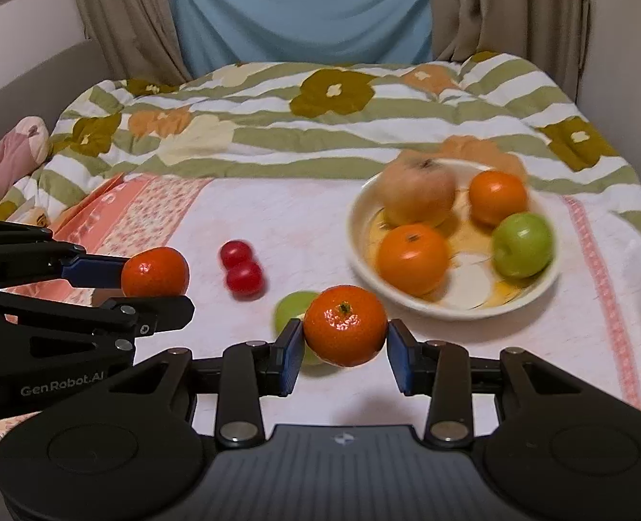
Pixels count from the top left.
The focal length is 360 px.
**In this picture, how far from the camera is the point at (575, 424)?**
approx. 5.0 cm

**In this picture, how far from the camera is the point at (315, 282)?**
approx. 31.0 cm

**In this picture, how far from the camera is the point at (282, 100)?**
approx. 98.3 cm

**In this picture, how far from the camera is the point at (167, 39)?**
approx. 125.8 cm

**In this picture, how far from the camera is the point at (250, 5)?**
approx. 122.5 cm

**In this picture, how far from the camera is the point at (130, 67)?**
approx. 132.3 cm

